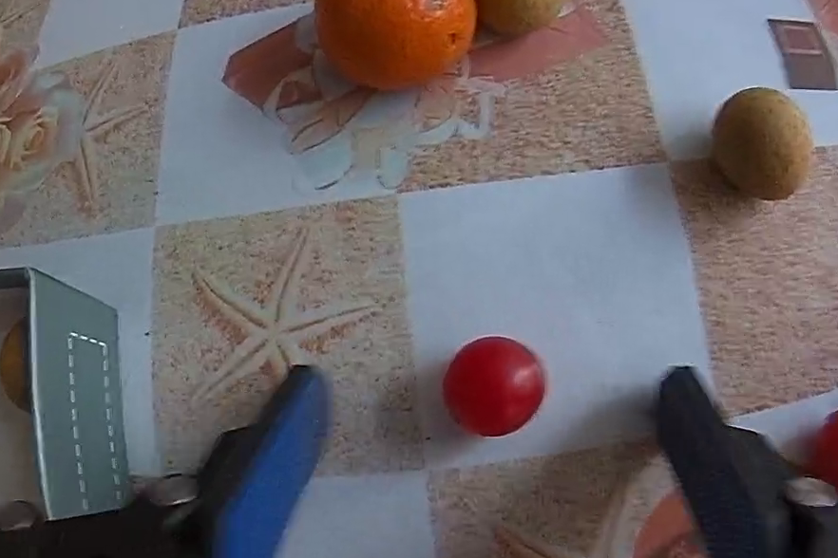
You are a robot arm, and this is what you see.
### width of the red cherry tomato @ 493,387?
1.9 centimetres

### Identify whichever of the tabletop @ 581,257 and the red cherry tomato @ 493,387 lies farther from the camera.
the tabletop

